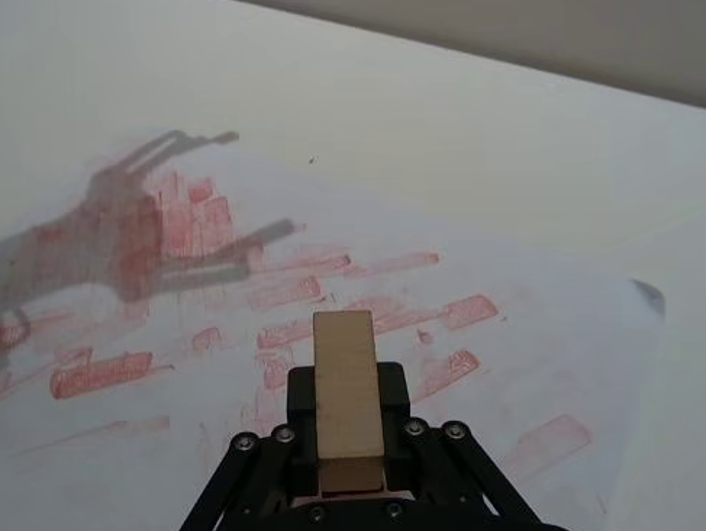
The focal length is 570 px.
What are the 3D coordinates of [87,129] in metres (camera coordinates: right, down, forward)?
(-0.168, -0.086, 0.350)

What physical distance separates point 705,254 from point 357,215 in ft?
0.496

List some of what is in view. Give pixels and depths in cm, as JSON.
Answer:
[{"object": "wooden stamp", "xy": [345, 388], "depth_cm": 15.3}]

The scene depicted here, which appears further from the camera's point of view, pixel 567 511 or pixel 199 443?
pixel 199 443

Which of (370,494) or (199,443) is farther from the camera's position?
(199,443)

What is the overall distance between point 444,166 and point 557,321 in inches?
4.08

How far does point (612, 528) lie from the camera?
0.182 meters

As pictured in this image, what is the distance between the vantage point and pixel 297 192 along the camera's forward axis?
29.4cm

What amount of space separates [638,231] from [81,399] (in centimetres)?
24.6

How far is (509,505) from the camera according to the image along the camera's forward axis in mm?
126

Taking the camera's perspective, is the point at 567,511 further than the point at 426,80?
No

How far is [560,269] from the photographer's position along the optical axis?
0.248 metres

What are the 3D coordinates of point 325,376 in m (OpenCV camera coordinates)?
(-0.008, 0.030, 0.155)

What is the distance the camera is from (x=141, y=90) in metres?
0.373

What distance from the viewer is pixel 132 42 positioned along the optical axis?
420 millimetres

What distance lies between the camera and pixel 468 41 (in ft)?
1.221

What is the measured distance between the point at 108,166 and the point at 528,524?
29.5cm

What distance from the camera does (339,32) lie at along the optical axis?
39.2 centimetres
